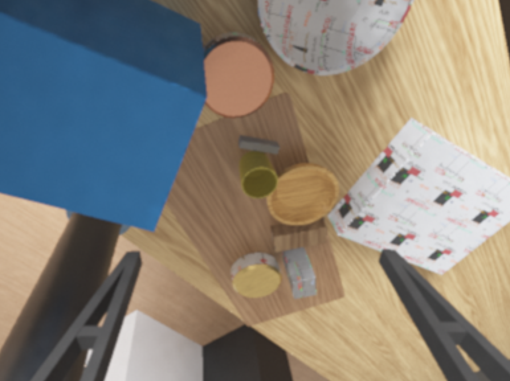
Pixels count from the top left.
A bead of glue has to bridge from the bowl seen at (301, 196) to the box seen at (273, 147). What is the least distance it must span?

0.025 m

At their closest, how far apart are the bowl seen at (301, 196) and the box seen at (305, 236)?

0.017 m

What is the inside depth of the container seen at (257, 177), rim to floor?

0.047 m

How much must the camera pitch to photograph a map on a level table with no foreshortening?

36°

